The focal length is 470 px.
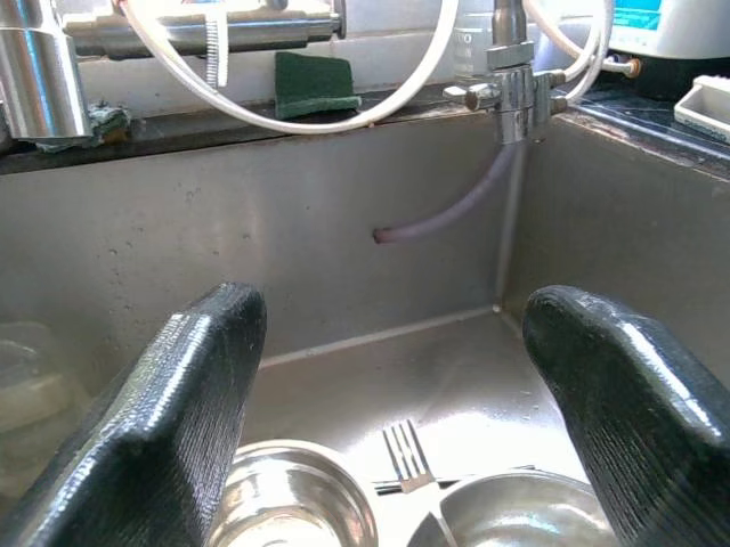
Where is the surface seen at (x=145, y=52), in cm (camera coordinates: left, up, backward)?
(14.4, 14.4, -29.7)

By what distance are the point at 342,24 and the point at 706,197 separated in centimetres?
26.3

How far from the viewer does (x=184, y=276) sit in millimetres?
371

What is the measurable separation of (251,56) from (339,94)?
7.2 centimetres

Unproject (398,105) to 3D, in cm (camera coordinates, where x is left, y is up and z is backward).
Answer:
(-2.6, 12.8, -35.0)

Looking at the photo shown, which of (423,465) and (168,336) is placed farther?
(423,465)

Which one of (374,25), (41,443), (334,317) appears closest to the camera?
(41,443)

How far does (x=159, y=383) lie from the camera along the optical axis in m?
0.061

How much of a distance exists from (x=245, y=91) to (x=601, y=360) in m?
0.359

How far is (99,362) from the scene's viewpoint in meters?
0.381

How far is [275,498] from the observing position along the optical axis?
1.047 ft

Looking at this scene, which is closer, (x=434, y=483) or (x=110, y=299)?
(x=434, y=483)

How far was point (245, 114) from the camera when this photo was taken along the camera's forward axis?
12.17 inches

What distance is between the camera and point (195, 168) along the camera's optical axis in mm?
328

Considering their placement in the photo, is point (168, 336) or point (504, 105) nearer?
point (168, 336)

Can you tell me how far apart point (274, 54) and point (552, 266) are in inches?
11.44

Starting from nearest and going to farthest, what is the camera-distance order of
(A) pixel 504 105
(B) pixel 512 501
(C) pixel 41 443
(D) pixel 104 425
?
(D) pixel 104 425 < (A) pixel 504 105 < (B) pixel 512 501 < (C) pixel 41 443

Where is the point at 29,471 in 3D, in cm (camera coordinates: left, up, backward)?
(24.6, -14.7, -33.0)

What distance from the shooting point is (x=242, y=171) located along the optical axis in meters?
0.341

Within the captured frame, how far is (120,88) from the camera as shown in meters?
0.338

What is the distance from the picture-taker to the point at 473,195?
42.1 centimetres

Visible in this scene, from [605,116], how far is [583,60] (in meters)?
0.064
